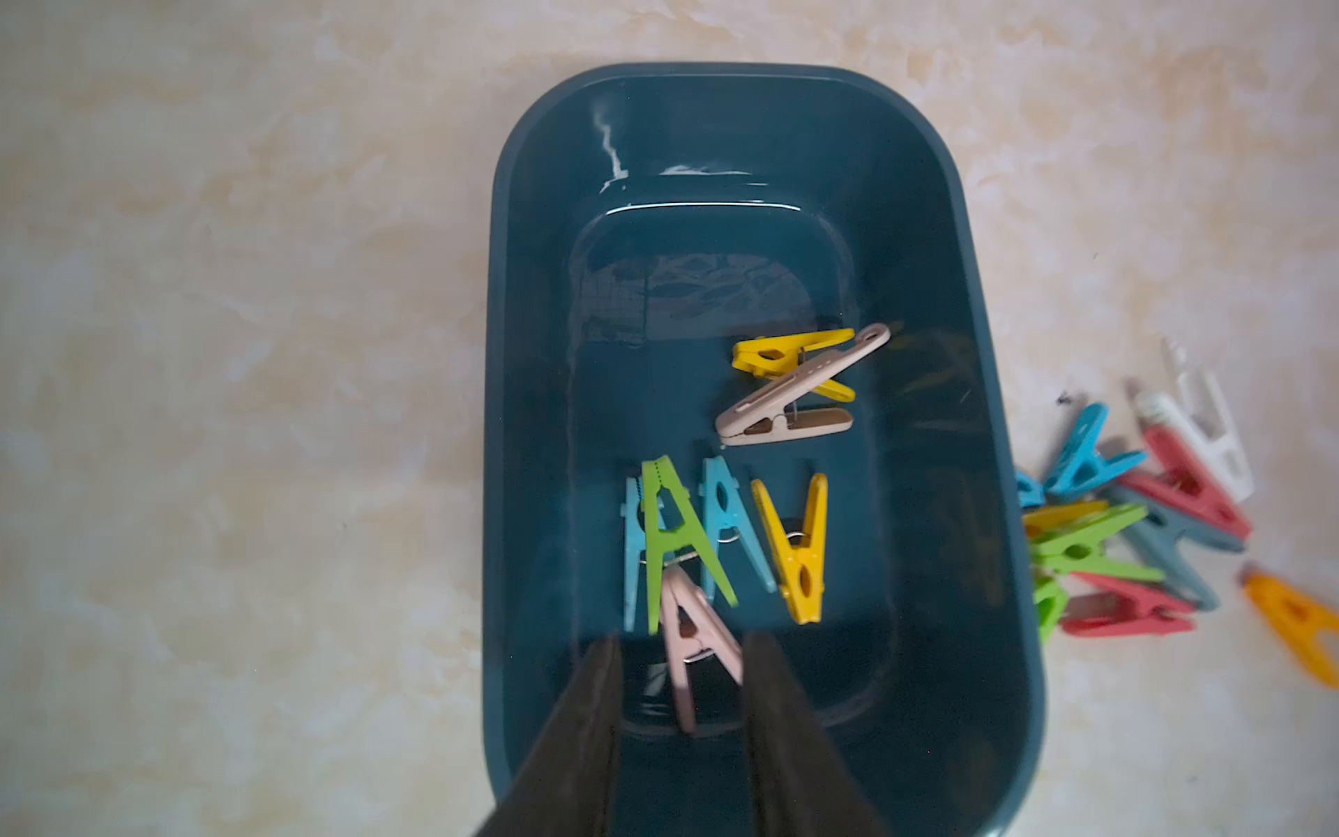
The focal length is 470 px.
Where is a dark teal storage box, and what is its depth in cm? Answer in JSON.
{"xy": [718, 204], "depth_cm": 22.0}
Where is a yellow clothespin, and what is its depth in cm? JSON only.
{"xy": [797, 559], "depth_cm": 18.7}
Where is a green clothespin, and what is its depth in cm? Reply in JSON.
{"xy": [1067, 550], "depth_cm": 19.6}
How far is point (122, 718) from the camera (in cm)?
17.3
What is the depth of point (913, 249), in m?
0.187
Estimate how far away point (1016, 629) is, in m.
0.143
